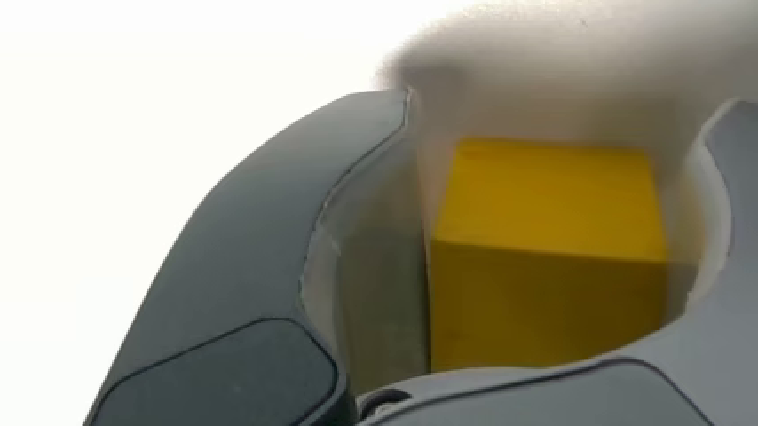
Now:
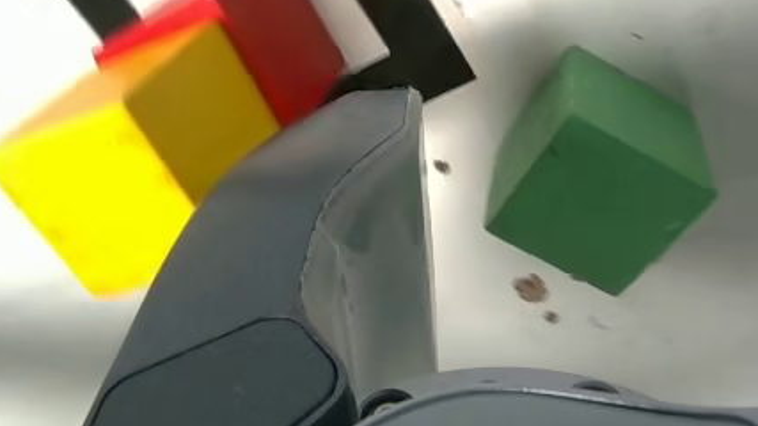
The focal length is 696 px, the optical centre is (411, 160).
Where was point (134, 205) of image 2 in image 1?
out of view
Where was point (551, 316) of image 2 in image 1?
out of view
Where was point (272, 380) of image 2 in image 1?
on the gripper
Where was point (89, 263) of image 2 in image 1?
out of view
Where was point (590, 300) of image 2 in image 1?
out of view
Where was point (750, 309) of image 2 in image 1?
out of view
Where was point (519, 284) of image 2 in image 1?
out of view
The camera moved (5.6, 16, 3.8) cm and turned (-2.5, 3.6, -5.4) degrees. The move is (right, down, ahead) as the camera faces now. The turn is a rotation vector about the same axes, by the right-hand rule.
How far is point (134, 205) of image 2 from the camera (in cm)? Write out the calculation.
In image 1: out of view, so can't triangulate
Depth by eye ≈ 13.5 cm
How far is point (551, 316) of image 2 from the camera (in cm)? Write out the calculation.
In image 1: out of view, so can't triangulate
Depth by eye ≈ 24.2 cm
